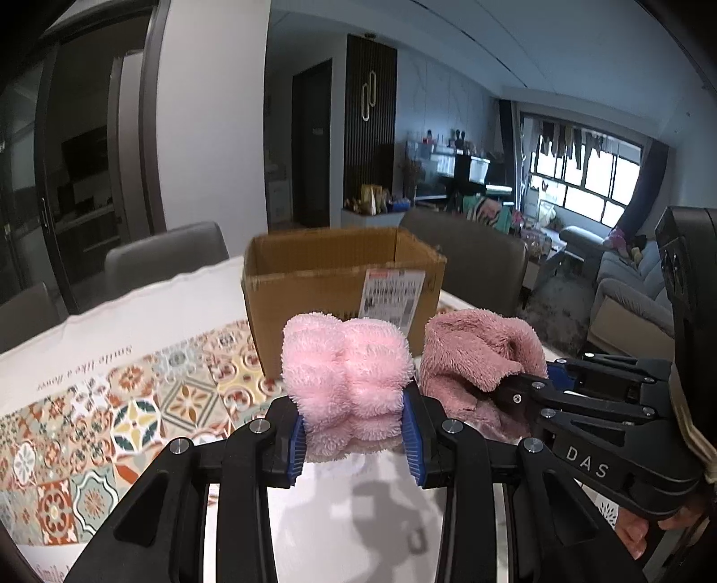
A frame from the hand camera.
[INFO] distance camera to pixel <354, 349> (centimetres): 10.3
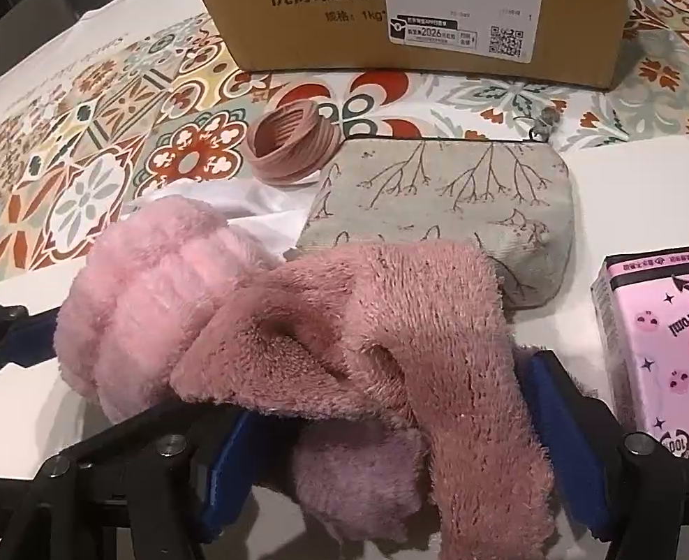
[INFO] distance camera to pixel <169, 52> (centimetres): 32.5
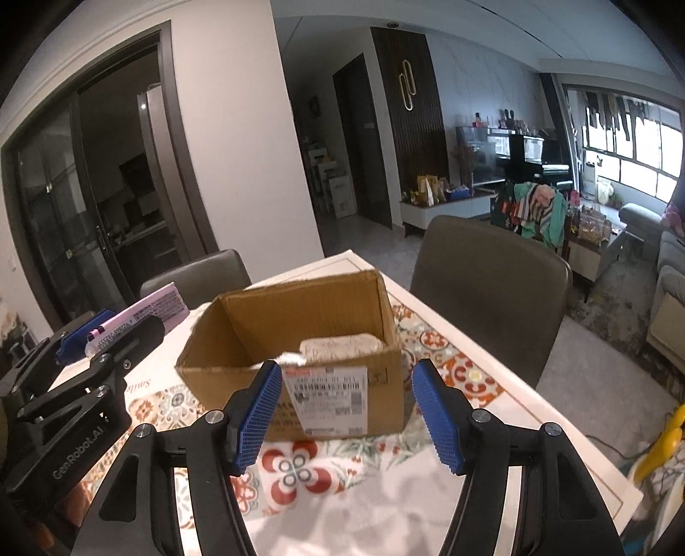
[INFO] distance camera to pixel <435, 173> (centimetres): 248.0
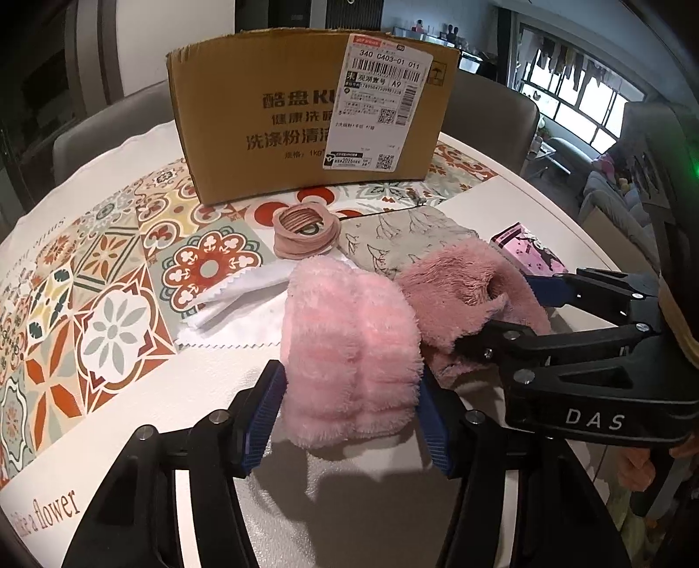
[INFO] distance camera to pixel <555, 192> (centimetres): 200.3
